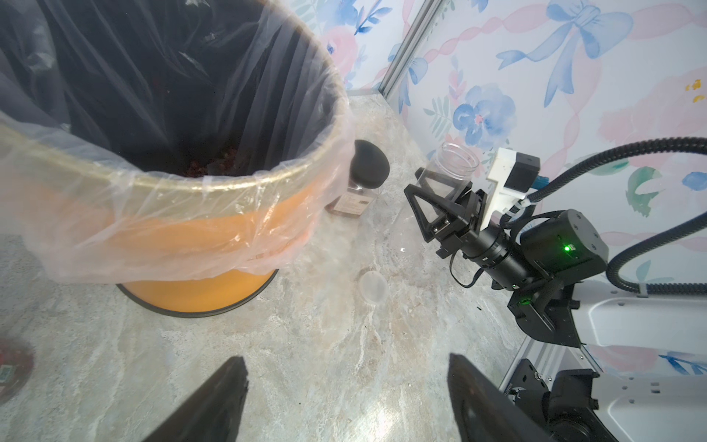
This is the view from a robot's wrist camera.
Along where the gripper points, the separation between its tips and the black-lidded jar at (369, 171) is 33.5 centimetres.
To reach the black-lidded jar at (369, 171), the hand has to go right.
The gripper's remaining advance to be level with the plastic bag at (178, 89) is 25.0 centimetres.
Relative to the end effector, the plastic bag at (178, 89) falls on the left.
In the tool frame, the up-or-down offset from the tool line to the plastic bag at (178, 89) is 9.0 centimetres up.
